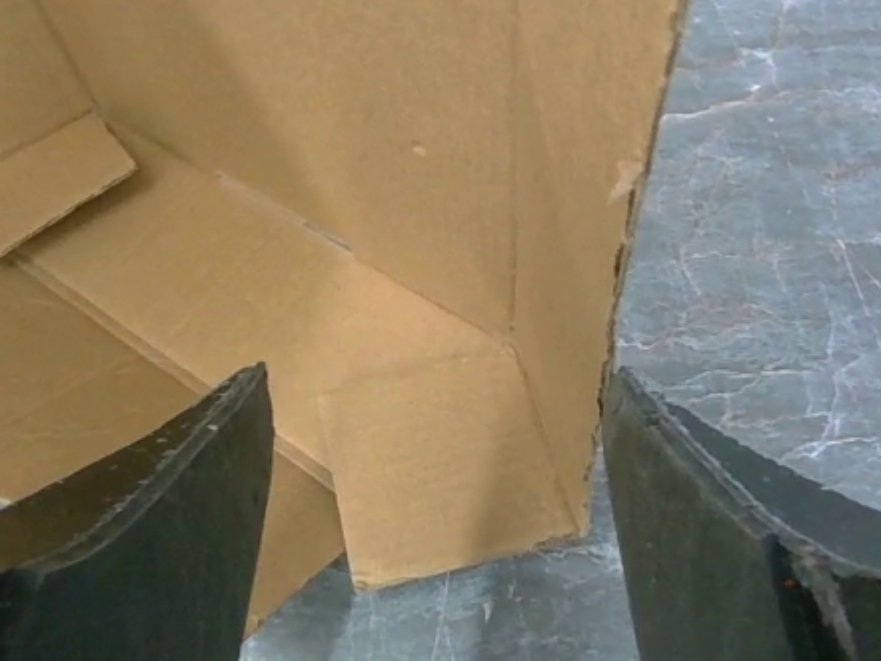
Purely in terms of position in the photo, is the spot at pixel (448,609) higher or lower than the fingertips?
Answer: Lower
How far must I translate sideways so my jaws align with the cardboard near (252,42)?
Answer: 45mm to the left
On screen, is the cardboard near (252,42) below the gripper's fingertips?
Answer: No
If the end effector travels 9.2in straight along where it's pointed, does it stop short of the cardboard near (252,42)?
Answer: No
